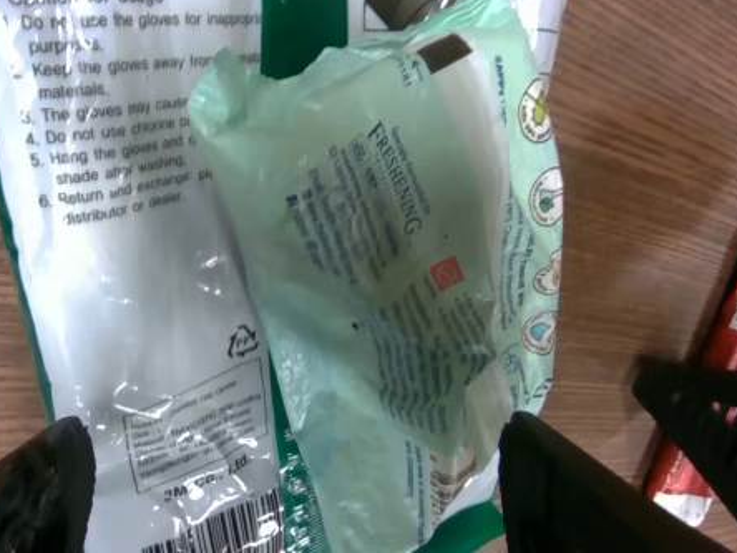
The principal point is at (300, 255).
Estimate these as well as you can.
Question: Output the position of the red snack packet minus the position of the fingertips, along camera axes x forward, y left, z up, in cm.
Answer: (15.2, -17.7, -7.5)

